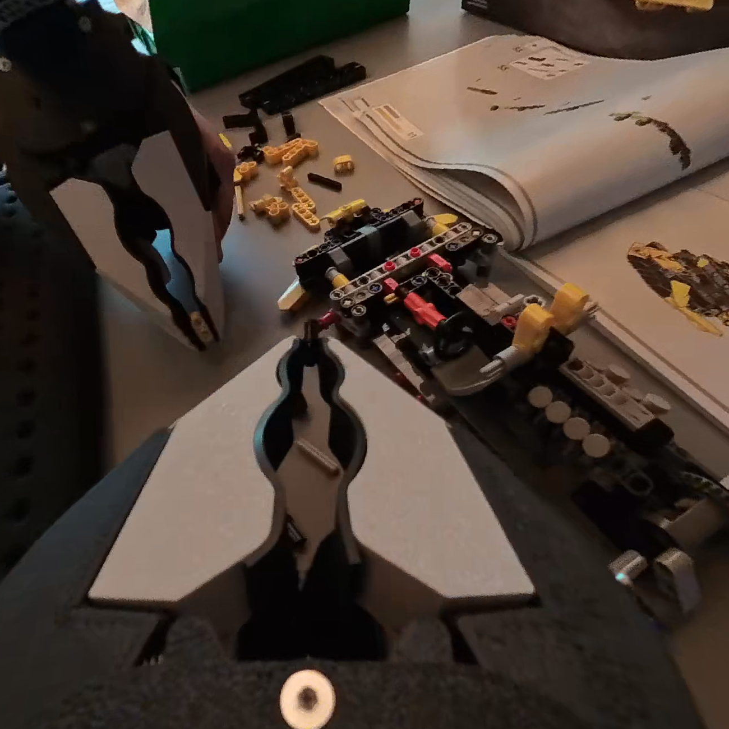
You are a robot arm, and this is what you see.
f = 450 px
(1) What's the spatial distance between the point at (91,280) and the open instruction booklet @ (563,130)? Spell it out.
Solution: Thirty-one centimetres.
(2) hey which is further back, the open instruction booklet @ (563,130) or the point at (97,497)
Solution: The open instruction booklet @ (563,130).
(3) Please report the distance between the lens and the point at (91,280). Spell it out.
Solution: Twenty-nine centimetres.
(4) Quick one: depth of the point at (303,540)? Spell it out.
Solution: Eighteen centimetres.
(5) The point at (111,219) — depth? Spell it out.
Solution: Twenty-one centimetres.
